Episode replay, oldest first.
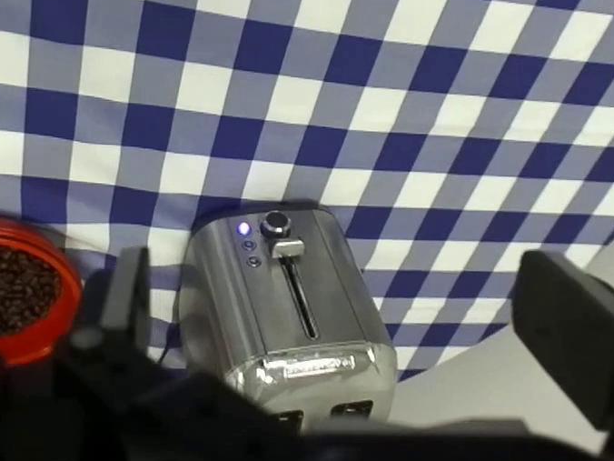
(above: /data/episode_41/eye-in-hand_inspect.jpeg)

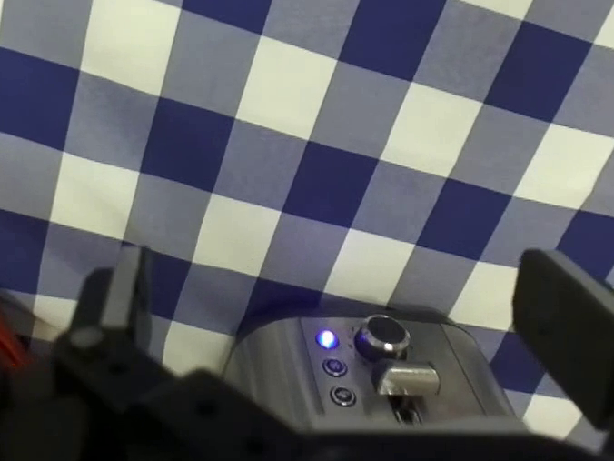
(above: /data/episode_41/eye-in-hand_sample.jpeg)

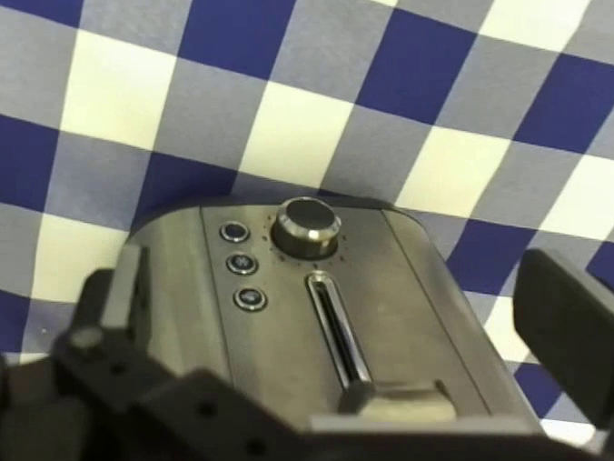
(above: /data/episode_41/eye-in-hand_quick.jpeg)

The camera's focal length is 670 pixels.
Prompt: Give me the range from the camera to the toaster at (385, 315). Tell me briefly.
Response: Roughly 236mm from the viewpoint.

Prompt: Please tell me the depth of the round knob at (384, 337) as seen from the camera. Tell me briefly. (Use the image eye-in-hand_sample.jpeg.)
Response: 349mm or so.

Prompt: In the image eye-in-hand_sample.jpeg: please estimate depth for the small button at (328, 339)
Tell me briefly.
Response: Around 355mm.

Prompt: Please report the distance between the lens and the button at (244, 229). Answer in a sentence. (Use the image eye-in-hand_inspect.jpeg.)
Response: Its depth is about 591mm.

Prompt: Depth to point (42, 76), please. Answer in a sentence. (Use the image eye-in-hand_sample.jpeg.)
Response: It's roughly 306mm from the lens.

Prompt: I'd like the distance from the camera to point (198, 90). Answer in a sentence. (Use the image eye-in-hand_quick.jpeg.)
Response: The depth is 265mm.

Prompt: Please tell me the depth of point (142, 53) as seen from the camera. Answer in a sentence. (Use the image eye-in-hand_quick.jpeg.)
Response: I'd estimate 252mm.

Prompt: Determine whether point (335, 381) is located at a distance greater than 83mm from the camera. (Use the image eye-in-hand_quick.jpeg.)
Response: Yes.

